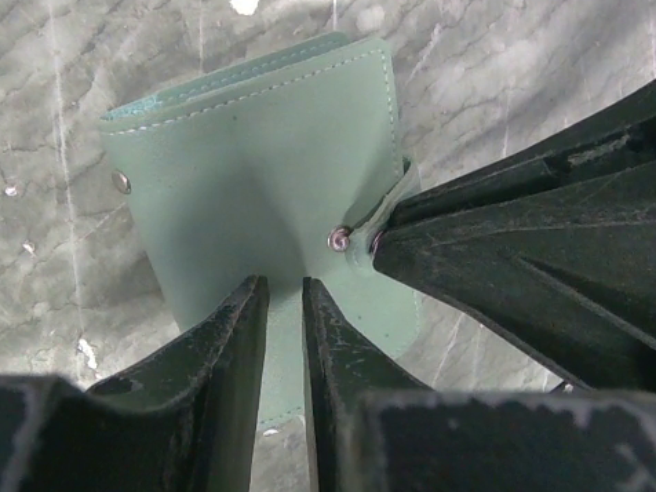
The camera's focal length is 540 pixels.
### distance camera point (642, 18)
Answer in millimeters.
about 220 mm

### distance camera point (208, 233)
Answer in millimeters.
about 139 mm

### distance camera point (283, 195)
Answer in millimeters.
about 143 mm

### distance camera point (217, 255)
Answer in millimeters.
about 142 mm

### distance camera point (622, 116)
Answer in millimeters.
about 124 mm

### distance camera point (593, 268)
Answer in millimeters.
about 121 mm

